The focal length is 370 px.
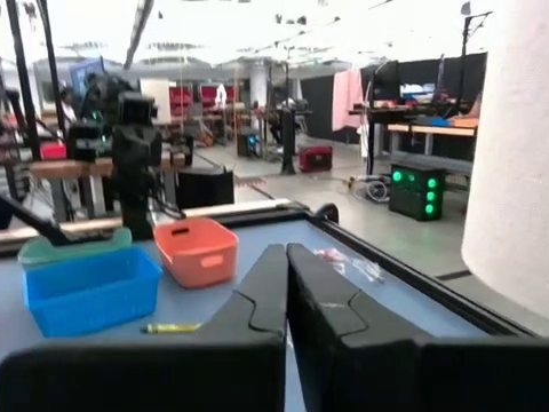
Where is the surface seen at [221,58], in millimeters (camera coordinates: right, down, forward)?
(-604, -1655, 4149)

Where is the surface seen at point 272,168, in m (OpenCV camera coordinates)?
(-0.034, -0.508, 5.120)

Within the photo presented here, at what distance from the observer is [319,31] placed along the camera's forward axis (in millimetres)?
4183

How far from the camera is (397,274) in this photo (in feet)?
1.836

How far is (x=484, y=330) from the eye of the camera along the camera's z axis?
0.429 m

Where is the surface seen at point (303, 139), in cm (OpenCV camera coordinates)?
(39.0, -92.0, 516.7)

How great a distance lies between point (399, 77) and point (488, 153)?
4067mm

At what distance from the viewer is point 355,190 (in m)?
4.426

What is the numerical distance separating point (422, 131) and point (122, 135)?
10.497 feet

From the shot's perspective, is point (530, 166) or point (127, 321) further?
point (127, 321)

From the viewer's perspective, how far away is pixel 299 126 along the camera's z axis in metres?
4.835

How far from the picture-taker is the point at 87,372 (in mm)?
34

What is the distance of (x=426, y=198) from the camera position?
3359 mm

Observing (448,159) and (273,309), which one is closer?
(273,309)

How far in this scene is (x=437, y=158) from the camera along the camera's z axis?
3.555 m

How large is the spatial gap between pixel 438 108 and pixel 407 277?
3.201 m

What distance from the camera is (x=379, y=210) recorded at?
3.764m

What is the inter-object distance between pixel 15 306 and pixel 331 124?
15.486ft

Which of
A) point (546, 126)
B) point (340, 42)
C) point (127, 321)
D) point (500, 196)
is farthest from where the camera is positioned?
point (340, 42)

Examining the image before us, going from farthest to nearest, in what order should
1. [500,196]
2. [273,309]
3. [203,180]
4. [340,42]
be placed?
[340,42] → [203,180] → [500,196] → [273,309]

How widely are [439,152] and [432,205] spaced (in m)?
0.580

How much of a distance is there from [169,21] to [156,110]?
12.619ft

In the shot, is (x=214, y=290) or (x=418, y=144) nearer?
(x=214, y=290)
